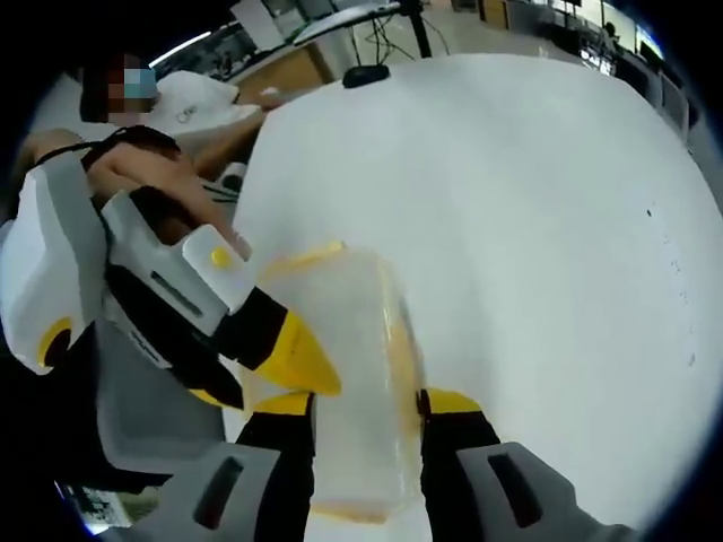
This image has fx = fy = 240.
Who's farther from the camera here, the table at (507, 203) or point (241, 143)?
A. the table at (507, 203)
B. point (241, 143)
B. point (241, 143)

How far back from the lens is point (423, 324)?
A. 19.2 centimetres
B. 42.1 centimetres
A. 19.2 centimetres

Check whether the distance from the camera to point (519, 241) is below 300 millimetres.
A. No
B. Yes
B. Yes

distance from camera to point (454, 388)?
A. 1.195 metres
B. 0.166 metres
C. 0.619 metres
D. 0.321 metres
B. 0.166 metres

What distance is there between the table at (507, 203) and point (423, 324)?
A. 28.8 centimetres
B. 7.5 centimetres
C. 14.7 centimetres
C. 14.7 centimetres

